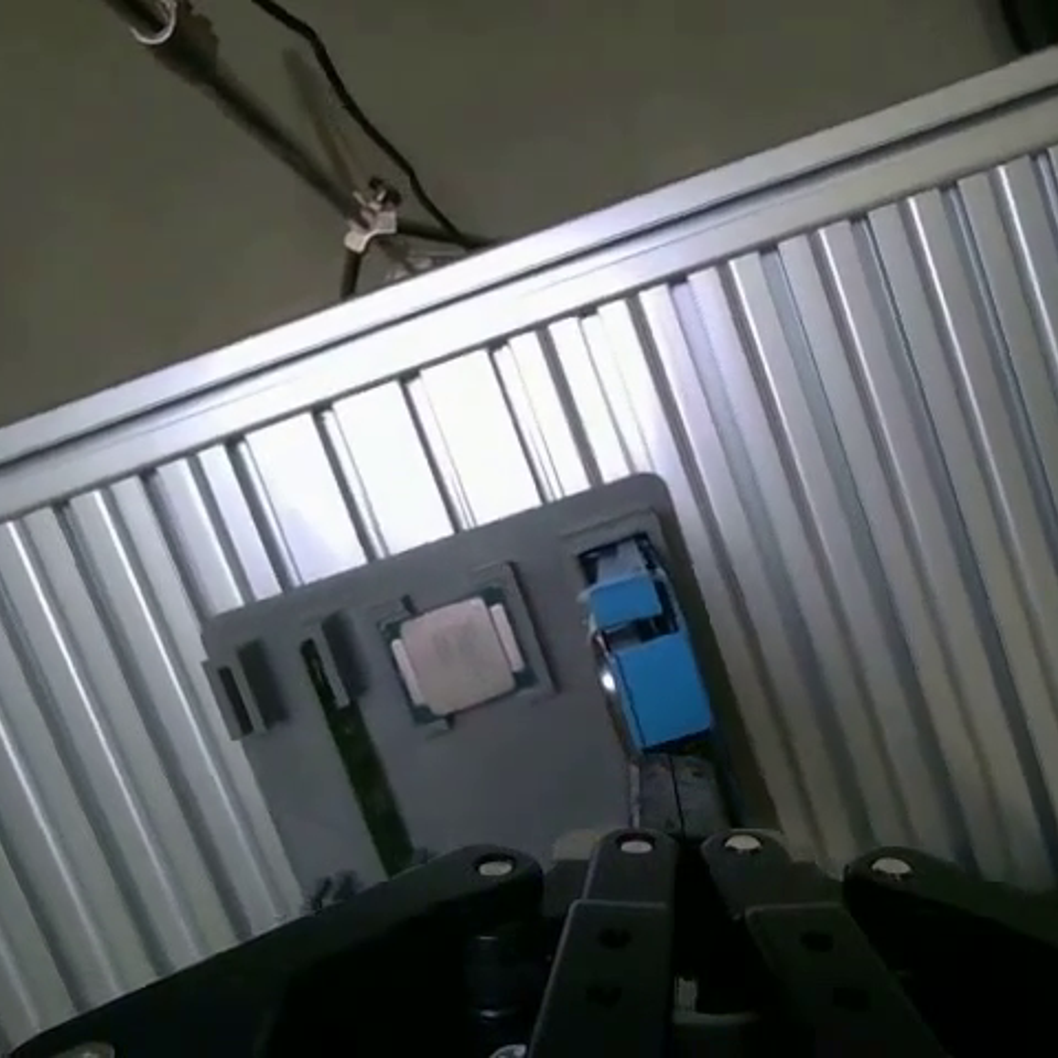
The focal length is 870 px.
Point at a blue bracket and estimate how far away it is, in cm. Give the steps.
Position in the image: (635, 616)
Endpoints: (603, 657), (687, 629)
Size in the image = sqrt((687 - 603)^2 + (657 - 629)^2) = 89 px
Real size: about 2.2 cm
Depth = focal length * real size / size in the image = 870 * 2.2 / 89 = 21.5 cm
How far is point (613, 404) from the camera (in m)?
0.367
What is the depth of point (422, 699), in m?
0.357
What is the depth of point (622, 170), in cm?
112.3
